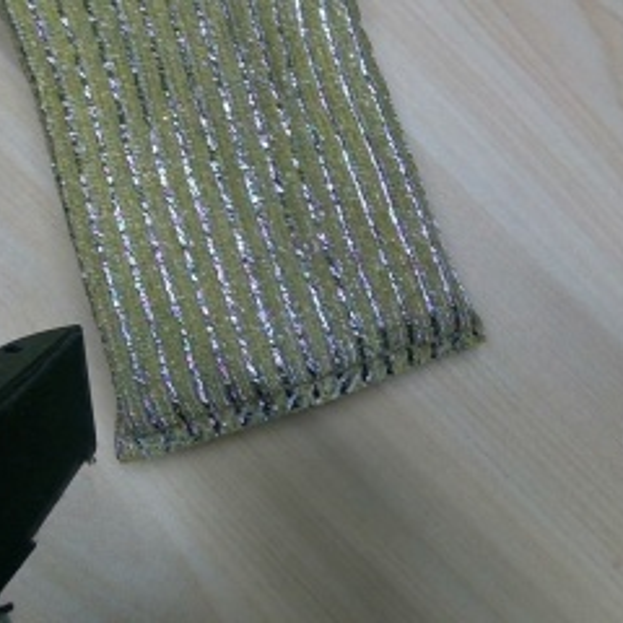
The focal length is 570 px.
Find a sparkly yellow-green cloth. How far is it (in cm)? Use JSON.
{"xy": [276, 289], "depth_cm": 14.5}
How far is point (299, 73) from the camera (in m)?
0.156
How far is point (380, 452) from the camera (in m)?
0.148
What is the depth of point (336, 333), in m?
0.145
